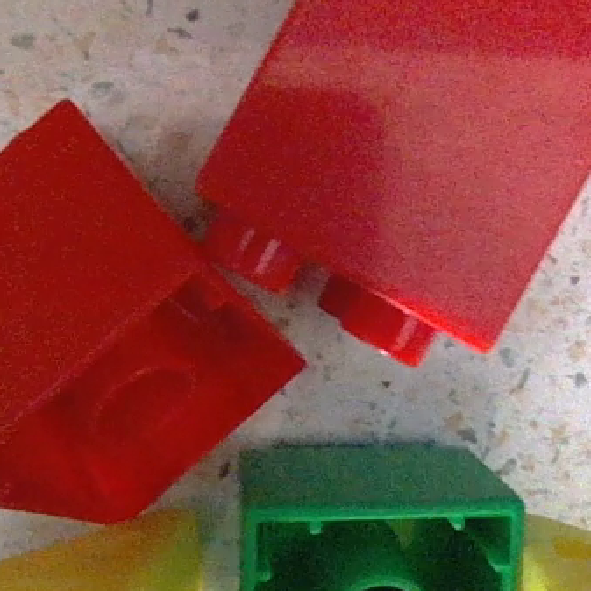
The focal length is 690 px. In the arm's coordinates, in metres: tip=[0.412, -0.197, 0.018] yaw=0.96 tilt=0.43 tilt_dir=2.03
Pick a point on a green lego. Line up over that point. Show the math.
Green lego: pixel (383, 548)
Spot straight below the gripper: (344, 548)
Offset right in the image ≈ 0.002 m
Offset up in the image ≈ 0.005 m
Image right, in the arm's axes = (cos(yaw), sin(yaw)) = (cos(0.96), sin(0.96)) = (0.574, 0.819)
Image up, in the arm's axes = (-sin(yaw), cos(yaw)) = (-0.819, 0.574)
Move = offset right × image right + offset up × image up = 0.002 × (0.574, 0.819) + 0.005 × (-0.819, 0.574) = (-0.003, 0.005) m
New position = tip + move = (0.412, -0.197) + (-0.003, 0.005) = (0.409, -0.192) m
Distance to move = √((-0.003)² + 0.005²) = 0.006 m
Lined up to begin with (within 0.02 m)? 0.006 < 0.02, so yes
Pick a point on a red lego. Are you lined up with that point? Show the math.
Red lego: pixel (64, 355)
Spot straight below the gripper: (344, 548)
Offset right in the image ≈ -0.031 m
Offset up in the image ≈ 0.032 m
Image right, in the arm's axes = (cos(yaw), sin(yaw)) = (cos(0.96), sin(0.96)) = (0.574, 0.819)
Image up, in the arm's axes = (-sin(yaw), cos(yaw)) = (-0.819, 0.574)
Move = offset right × image right + offset up × image up = -0.031 × (0.574, 0.819) + 0.032 × (-0.819, 0.574) = (-0.044, -0.007) m
New position = tip + move = (0.412, -0.197) + (-0.044, -0.007) = (0.368, -0.204) m
Distance to move = √((-0.044)² + (-0.007)²) = 0.045 m
Lined up (within 0.02 m)? 0.045 ≥ 0.02, so no
